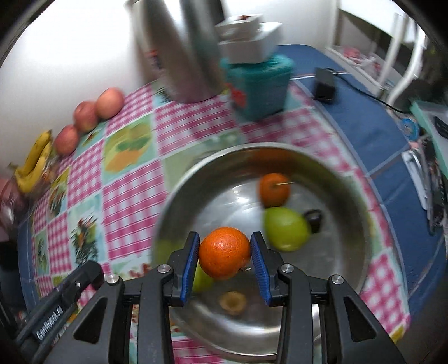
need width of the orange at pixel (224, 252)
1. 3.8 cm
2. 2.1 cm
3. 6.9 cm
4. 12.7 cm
1.
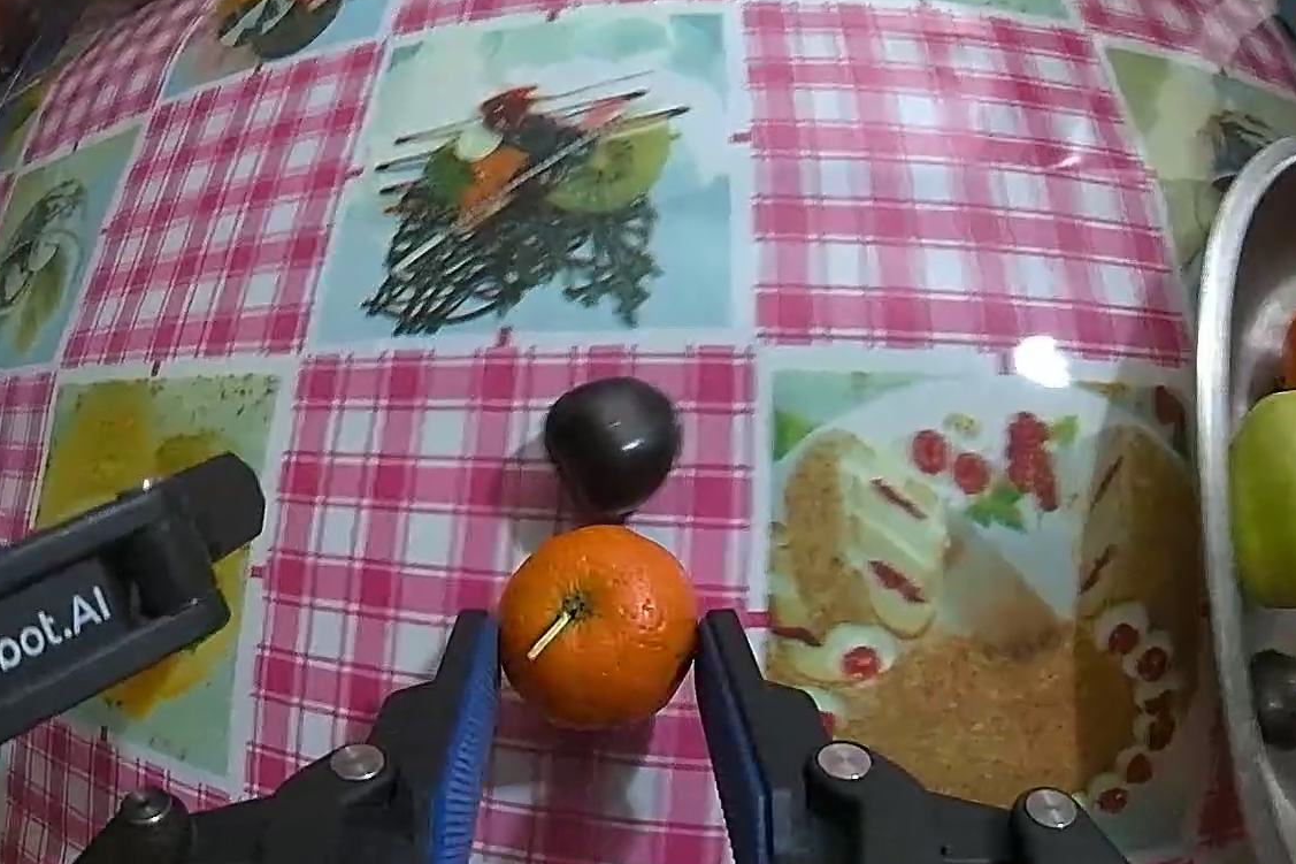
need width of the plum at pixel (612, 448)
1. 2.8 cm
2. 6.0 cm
1.
